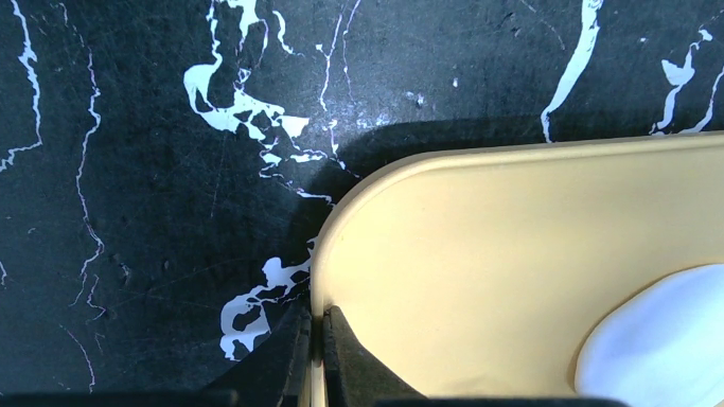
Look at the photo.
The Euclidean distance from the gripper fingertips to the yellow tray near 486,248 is 58 millimetres.
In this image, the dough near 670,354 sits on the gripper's right.
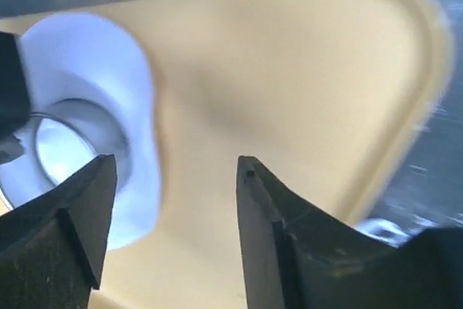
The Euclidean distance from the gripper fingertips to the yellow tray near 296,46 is 80 millimetres.
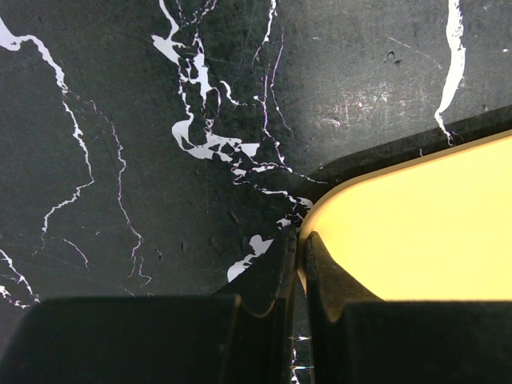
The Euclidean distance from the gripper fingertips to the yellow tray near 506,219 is 97 millimetres.
